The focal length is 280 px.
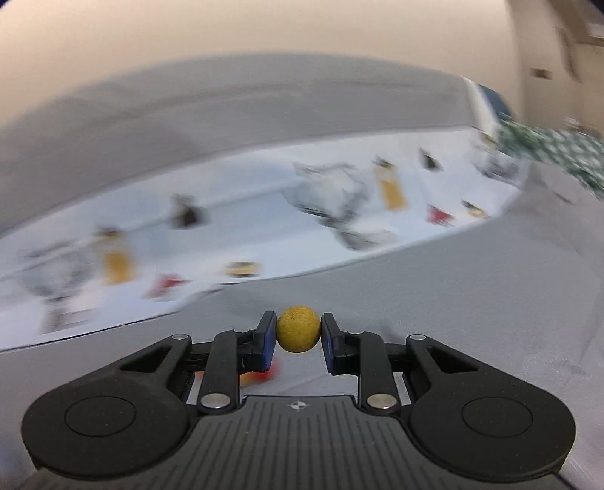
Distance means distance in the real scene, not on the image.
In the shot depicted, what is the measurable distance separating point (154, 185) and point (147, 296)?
0.199 meters

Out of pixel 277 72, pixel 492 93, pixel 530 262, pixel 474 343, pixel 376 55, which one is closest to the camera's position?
pixel 474 343

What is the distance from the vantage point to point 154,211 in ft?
1.527

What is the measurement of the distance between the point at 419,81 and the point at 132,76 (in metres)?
0.720

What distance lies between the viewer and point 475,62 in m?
0.746

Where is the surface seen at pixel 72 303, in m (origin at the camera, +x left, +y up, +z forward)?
(0.435, -0.096, 0.404)

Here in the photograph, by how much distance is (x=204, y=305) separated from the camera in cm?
38.6

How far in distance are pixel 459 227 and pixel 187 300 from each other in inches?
22.69

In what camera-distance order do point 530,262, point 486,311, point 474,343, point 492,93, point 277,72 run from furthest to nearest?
point 492,93, point 277,72, point 530,262, point 486,311, point 474,343

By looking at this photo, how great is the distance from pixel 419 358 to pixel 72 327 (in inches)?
20.14

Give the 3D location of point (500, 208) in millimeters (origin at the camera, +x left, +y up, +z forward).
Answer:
(-539, 122, 614)

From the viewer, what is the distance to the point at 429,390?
61mm

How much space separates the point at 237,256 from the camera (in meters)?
0.510

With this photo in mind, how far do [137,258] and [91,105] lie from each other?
1.074 ft

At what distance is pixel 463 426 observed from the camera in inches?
1.69

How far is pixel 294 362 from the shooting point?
0.290 metres

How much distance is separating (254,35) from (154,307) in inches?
24.62

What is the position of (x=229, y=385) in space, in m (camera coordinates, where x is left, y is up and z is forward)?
(0.018, -0.033, 0.064)

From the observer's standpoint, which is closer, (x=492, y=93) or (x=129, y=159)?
(x=129, y=159)

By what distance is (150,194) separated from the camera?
45.7 centimetres

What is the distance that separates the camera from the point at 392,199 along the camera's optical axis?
60.8 centimetres

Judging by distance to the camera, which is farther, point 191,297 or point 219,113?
point 219,113
